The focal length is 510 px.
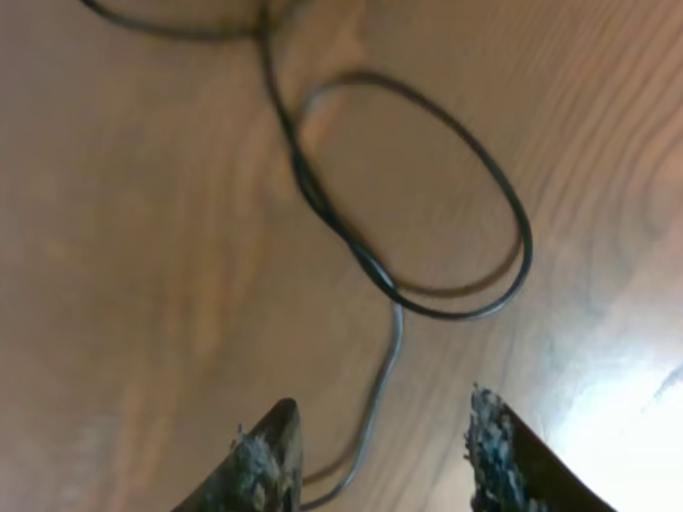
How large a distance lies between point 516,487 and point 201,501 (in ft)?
0.130

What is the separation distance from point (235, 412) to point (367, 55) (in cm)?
22.7

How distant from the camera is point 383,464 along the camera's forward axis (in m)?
0.304

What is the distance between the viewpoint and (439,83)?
0.265 metres

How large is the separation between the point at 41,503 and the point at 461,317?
32.9 cm

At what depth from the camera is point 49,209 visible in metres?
0.335

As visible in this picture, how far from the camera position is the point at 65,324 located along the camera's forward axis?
13.58 inches

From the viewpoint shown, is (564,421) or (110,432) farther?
(110,432)

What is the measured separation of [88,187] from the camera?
32.6cm

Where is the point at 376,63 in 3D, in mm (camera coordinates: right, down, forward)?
(19, -103, 272)

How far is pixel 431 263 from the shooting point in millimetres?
280

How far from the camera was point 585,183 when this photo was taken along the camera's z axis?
25.4cm

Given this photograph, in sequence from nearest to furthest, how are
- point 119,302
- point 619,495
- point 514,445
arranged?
point 514,445 → point 619,495 → point 119,302

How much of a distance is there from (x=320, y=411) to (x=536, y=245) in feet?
0.524

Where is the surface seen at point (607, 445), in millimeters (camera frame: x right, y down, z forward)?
(147, 105, 270)

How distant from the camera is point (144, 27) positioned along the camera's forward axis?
0.301 meters
